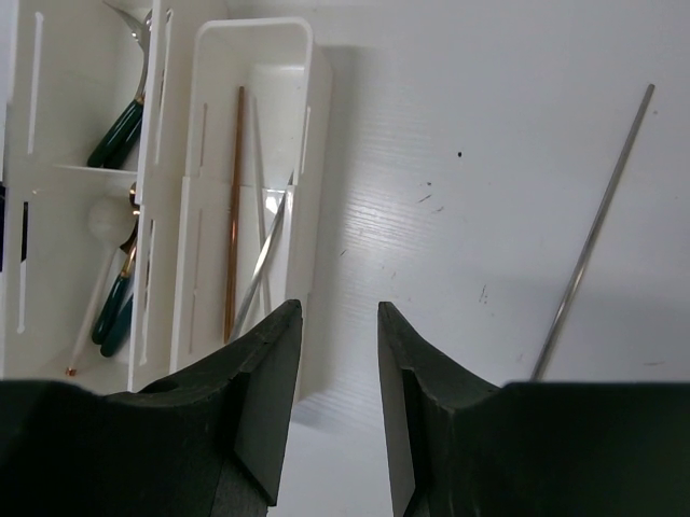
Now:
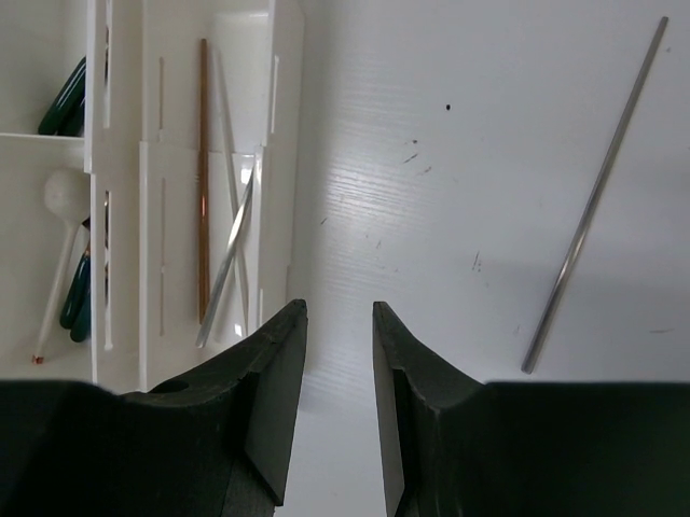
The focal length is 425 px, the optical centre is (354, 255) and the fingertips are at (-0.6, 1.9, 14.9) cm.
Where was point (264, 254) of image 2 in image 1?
[290, 282]
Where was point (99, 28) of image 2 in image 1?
[157, 76]
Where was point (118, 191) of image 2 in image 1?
[161, 220]
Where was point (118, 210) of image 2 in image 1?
[160, 237]
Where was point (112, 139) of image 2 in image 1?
[160, 174]
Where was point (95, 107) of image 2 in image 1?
[148, 146]
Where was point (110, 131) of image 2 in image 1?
[158, 167]
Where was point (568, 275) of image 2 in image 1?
[568, 307]
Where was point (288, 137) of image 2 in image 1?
[314, 177]
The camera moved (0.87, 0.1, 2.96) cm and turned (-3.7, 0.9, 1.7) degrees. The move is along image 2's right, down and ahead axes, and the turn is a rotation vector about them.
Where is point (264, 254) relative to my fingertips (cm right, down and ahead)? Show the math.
Same point in image 1: (290, 282)
Lens distortion: small
Without the rotation = (290, 282) rotated by (3.7, -0.9, -1.7) degrees = (284, 257)
Parallax in x = 284 - 264 = 20 px
Pixels from centre = 284 - 354 = -70 px
Depth = (focal length · move right - pixels from centre · move ahead) / parallax = (425 · 0.87 - (-70) · 2.96) / 20 = (369.75 - (-207.2)) / 20 = 576.95 / 20 = 28.8 cm
Right of the camera = (x - centre x) · depth / focal length = (264 - 354) · 28.8 / 425 = -6.1 cm
Down from the camera = (y - centre y) · depth / focal length = (254 - 255) · 28.8 / 425 = -0.1 cm
Offset = (right, down, depth) - fingertips = (-6.1, -0.1, 28.8) - (-0.6, 1.9, 14.9) = (-5.5, -2.0, 13.9) cm
Between the fingers? no
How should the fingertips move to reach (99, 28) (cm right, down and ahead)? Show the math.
Same point in image 1: (157, 76)
Lens distortion: small
Without the rotation = (157, 76) rotated by (3.7, -0.9, -1.7) degrees = (137, 48)
Parallax in x = 137 - 99 = 38 px
Pixels from centre = 137 - 354 = -217 px
Depth = (focal length · move right - pixels from centre · move ahead) / parallax = (425 · 0.87 - (-217) · 2.96) / 38 = (369.75 - (-642.32)) / 38 = 1012.07 / 38 = 26.6 cm
Right of the camera ≈ -16.2 cm
Down from the camera ≈ -14.4 cm
Offset = (right, down, depth) - fingertips = (-16.2, -14.4, 26.6) - (-0.6, 1.9, 14.9) = (-15.6, -16.3, 11.7) cm
Between the fingers? no
